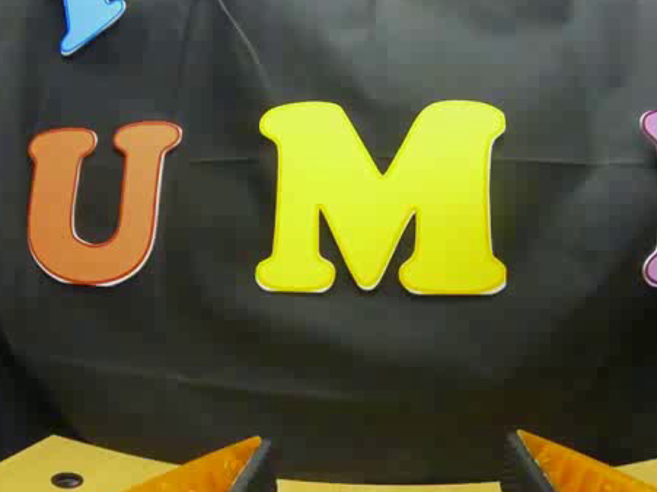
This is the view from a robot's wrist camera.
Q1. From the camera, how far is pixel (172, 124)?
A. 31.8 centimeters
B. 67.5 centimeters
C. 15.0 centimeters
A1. B.

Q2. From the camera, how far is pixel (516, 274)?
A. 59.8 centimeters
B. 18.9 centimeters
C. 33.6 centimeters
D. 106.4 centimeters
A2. A.

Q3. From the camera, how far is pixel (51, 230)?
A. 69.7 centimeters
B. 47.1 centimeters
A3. A.

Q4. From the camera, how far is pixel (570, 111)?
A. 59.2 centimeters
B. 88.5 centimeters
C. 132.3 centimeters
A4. A.

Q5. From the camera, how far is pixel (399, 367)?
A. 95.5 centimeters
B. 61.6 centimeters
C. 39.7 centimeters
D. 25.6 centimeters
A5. B.

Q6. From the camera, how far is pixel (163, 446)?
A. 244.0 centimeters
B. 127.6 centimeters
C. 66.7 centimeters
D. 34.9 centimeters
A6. C.

